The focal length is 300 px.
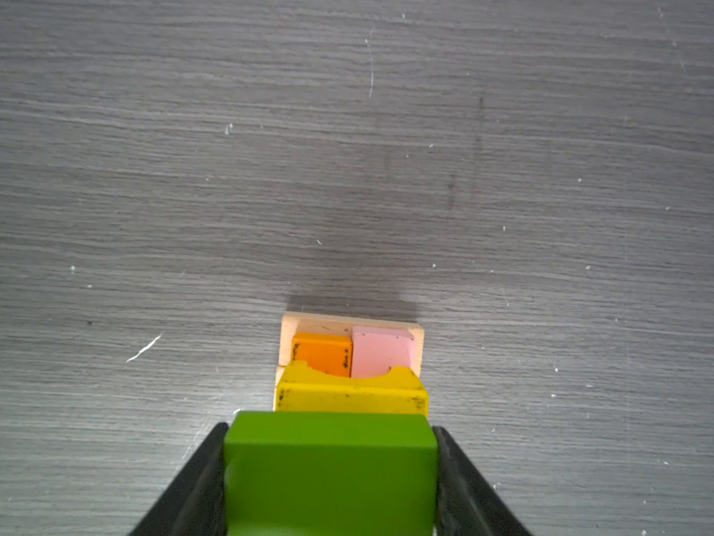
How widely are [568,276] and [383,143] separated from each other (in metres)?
0.128

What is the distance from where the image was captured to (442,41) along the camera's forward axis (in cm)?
17.0

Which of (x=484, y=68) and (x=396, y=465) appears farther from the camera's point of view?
(x=484, y=68)

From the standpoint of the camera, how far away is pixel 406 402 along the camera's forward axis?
11.6 centimetres

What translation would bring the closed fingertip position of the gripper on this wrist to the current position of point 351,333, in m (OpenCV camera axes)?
(0.003, -0.019, 0.060)

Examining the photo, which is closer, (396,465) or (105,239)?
(396,465)

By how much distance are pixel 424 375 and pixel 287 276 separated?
95 millimetres

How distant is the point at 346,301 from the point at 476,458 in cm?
11.5

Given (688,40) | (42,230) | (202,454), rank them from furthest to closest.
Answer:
(688,40) → (42,230) → (202,454)

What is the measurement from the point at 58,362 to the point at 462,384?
0.751 ft

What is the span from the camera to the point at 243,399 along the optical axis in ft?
0.549

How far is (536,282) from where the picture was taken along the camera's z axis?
179 mm

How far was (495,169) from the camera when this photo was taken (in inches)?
6.88

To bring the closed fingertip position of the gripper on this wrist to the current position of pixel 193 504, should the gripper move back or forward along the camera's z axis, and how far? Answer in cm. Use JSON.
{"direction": "back", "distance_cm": 3.4}

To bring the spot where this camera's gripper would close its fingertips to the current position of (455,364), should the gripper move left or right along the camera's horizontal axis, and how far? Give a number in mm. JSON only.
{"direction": "right", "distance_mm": 63}

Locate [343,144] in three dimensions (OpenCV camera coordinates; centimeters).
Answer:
(-0.8, -6.4, 16.7)

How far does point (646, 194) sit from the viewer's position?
182mm

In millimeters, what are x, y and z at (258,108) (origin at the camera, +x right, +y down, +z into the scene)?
(-55, -82, 163)

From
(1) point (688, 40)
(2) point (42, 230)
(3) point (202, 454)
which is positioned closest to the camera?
(3) point (202, 454)

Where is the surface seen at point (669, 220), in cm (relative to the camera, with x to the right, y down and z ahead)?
(18.0, -2.5, 18.4)

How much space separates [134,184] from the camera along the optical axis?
15.9cm

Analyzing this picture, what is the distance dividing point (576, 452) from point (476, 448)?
0.060m

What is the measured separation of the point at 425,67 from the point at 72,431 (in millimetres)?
276

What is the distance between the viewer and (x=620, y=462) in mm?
186

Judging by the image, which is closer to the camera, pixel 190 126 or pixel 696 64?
pixel 190 126

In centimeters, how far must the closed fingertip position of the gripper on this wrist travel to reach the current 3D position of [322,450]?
1.3

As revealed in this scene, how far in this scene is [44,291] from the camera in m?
0.157
